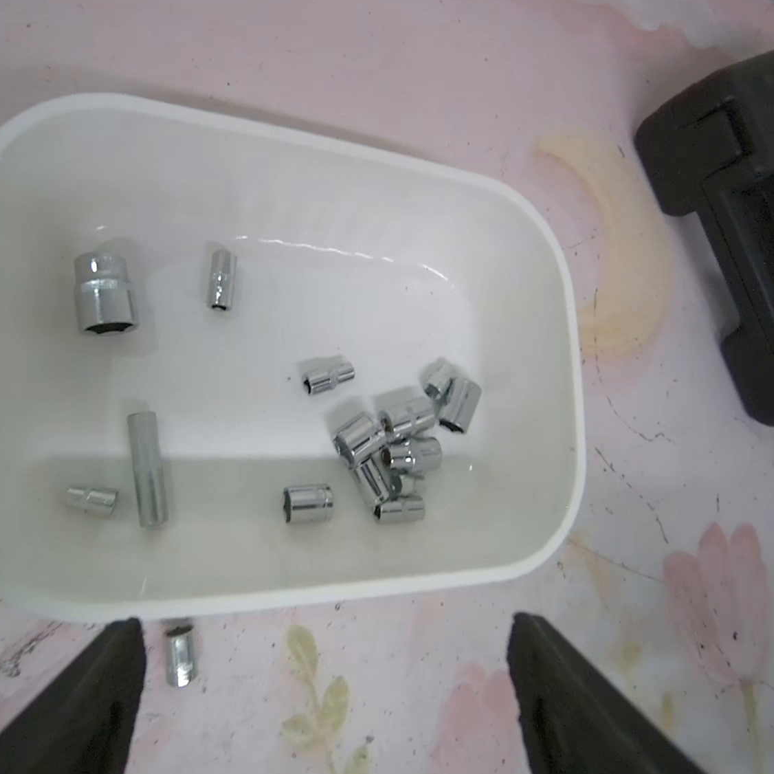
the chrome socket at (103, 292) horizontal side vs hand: left
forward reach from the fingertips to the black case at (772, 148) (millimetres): 256
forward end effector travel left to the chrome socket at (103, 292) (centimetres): 13
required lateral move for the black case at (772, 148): right
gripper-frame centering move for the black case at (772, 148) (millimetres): 278 right, 80 up
